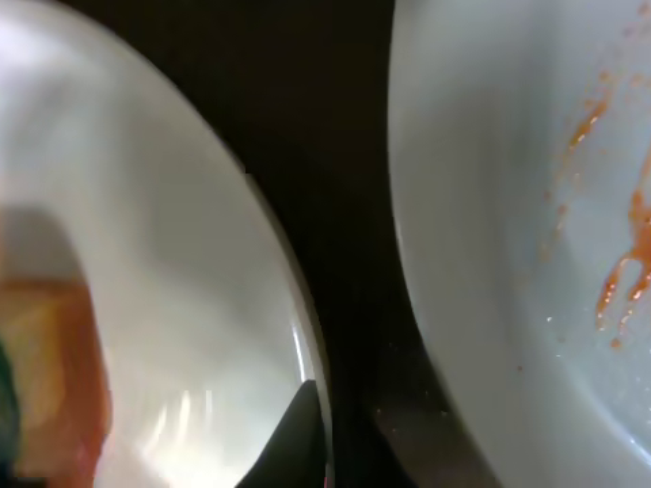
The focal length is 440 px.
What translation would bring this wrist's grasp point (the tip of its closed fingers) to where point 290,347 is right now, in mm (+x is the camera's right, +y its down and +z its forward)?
(-8, -10, 8)

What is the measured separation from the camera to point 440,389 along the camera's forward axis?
0.09 metres

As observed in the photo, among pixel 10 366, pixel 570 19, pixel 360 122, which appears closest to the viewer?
pixel 570 19

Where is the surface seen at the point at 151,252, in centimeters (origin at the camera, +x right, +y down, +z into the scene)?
(-4.5, 0.2, 11.3)

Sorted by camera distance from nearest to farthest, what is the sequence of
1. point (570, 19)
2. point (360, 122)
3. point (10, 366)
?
1. point (570, 19)
2. point (360, 122)
3. point (10, 366)

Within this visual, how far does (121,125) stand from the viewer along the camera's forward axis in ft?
0.36

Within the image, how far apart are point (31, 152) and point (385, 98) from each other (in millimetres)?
101

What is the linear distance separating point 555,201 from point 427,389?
0.05 metres

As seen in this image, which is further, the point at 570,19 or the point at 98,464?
the point at 98,464

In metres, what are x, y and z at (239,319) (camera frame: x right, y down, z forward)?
(-0.021, 0.018, 0.107)

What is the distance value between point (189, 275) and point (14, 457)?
0.236ft

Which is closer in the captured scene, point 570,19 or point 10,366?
point 570,19

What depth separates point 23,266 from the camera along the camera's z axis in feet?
0.43

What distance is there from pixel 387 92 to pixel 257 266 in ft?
0.16

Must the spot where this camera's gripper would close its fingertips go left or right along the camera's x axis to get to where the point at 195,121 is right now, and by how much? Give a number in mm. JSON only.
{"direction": "left", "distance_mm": 31}

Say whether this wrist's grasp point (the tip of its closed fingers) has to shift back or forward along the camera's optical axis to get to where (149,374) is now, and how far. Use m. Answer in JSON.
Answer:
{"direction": "forward", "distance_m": 0.026}

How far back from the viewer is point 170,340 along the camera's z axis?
0.12 meters

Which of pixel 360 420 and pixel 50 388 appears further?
pixel 50 388

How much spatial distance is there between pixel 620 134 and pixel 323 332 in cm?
6.9

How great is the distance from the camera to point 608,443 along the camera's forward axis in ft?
0.25

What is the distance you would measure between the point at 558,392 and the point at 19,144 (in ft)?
0.48

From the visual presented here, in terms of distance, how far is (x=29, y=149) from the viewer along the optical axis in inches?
4.83

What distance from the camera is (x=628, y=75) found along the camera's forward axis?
63 mm

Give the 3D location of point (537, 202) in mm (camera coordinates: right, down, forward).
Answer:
(36, -7, 74)

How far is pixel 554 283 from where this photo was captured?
76 millimetres

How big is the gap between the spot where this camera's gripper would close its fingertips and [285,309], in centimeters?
2.3

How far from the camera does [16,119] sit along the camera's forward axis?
0.12 m
